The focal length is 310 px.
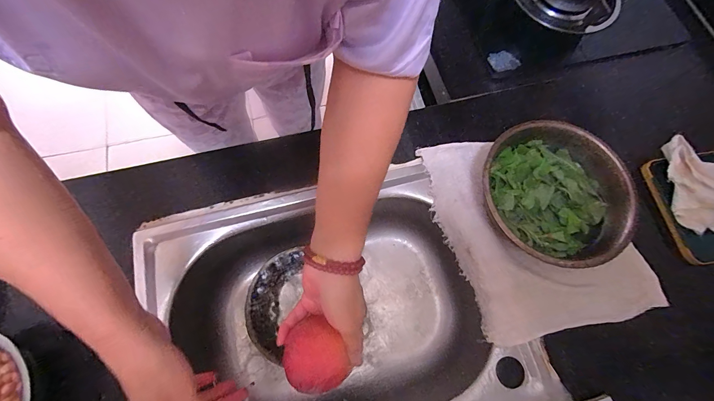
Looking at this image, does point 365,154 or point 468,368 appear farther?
point 468,368

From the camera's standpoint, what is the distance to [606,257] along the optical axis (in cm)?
42.9

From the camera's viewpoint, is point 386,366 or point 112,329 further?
point 386,366

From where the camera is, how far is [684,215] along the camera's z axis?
0.501 m

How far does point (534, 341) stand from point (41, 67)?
596 millimetres

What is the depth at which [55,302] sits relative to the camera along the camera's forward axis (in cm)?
25.4

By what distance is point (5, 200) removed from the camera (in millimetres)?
249

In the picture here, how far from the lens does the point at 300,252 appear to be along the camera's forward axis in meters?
0.532

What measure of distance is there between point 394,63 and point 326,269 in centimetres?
20.3

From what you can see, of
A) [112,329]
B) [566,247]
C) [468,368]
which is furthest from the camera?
[468,368]

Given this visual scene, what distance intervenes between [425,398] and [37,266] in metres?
0.541

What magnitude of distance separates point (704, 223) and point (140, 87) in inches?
30.97

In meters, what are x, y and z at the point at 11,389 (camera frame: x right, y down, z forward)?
(-0.424, 0.232, 0.385)

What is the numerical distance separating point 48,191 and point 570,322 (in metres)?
0.635

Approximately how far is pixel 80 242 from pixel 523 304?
536mm

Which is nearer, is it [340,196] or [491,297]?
[340,196]

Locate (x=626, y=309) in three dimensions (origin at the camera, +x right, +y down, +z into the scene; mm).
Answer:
(401, 162, 467)

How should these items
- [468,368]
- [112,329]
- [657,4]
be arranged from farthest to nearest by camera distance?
[657,4] > [468,368] > [112,329]

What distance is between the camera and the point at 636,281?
483mm

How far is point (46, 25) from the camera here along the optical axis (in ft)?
0.609

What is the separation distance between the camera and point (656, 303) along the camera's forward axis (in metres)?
0.470

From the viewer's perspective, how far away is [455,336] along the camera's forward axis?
0.556 metres

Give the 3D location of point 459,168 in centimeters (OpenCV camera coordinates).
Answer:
(17.0, -5.3, 52.3)
